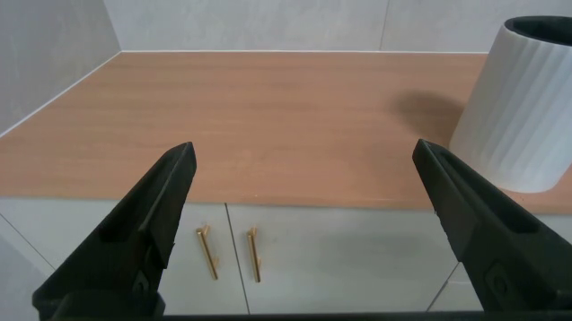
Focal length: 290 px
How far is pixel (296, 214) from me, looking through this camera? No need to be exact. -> roughly 45 cm
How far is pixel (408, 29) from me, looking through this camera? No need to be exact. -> roughly 86 cm
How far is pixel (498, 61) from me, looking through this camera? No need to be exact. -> roughly 38 cm
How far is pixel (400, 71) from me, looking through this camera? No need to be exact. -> roughly 80 cm
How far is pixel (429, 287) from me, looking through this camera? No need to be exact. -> roughly 62 cm
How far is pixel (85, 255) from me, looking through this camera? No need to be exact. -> roughly 7 cm
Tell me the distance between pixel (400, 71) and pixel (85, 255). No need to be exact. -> roughly 86 cm
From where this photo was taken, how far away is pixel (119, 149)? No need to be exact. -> roughly 52 cm
